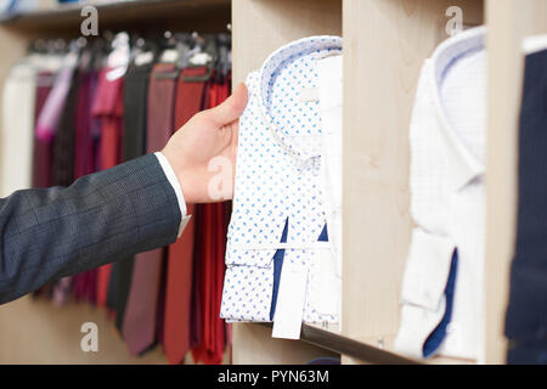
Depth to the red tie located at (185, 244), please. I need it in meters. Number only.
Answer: 2.41
